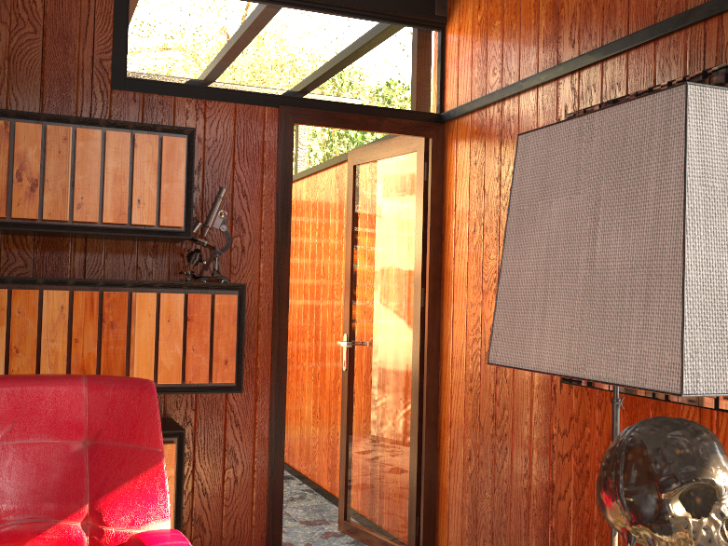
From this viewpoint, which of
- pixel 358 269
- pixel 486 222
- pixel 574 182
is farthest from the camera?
pixel 358 269

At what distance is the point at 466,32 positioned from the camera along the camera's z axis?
11.3 feet

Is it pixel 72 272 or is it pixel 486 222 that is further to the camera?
pixel 486 222

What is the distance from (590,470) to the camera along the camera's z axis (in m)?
2.60

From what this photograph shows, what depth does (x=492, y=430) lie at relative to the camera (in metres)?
3.14

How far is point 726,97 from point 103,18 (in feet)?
9.08

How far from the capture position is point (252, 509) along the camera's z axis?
3.25 metres

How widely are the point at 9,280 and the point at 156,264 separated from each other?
1.93 feet

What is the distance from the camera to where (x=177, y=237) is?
9.37 ft

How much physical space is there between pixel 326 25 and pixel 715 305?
2937 mm

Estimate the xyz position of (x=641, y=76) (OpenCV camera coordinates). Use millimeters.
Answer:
(818, -578, 2444)

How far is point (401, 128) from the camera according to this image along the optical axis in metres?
3.51

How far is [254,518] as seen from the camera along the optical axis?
325 centimetres

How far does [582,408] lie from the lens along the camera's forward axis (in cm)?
265

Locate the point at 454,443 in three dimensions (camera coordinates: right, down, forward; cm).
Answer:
(37, 70, 342)

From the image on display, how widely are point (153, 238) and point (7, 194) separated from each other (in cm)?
51

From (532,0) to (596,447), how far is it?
1585 millimetres

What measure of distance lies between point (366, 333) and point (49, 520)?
220cm

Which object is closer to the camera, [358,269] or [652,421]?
[652,421]

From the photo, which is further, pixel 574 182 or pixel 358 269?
pixel 358 269

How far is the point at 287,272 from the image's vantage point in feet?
10.9

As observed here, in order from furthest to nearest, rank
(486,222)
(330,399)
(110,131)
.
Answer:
(330,399) > (486,222) > (110,131)

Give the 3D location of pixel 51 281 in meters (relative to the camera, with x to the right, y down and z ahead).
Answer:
(-1.03, 0.03, 2.70)
